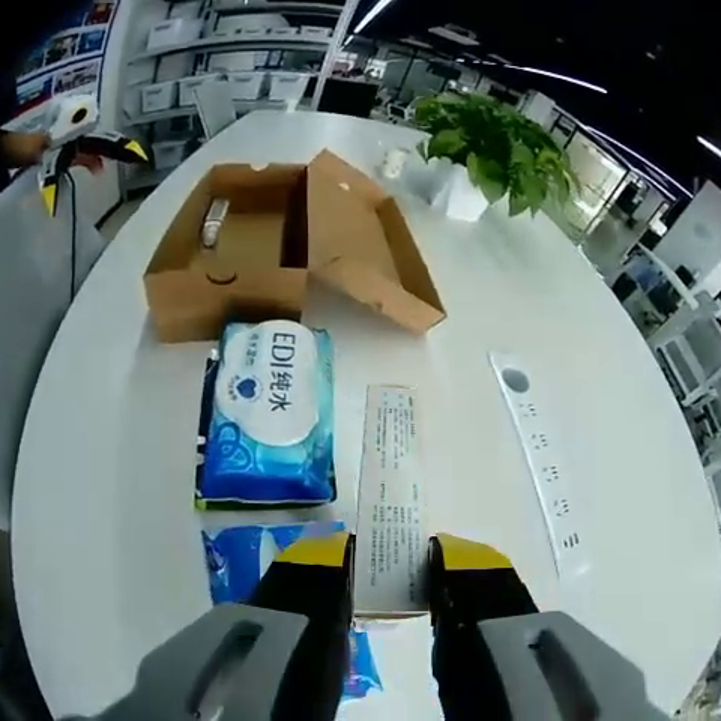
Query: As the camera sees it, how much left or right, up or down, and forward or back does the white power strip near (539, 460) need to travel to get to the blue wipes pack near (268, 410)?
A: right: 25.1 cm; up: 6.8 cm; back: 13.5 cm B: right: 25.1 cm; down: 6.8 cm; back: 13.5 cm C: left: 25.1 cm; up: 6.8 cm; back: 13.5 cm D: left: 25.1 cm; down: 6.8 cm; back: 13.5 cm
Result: C
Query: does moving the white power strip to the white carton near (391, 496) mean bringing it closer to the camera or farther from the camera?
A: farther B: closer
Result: B
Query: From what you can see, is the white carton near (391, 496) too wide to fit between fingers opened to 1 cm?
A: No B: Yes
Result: B
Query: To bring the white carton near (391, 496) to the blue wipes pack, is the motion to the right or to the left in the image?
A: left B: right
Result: A
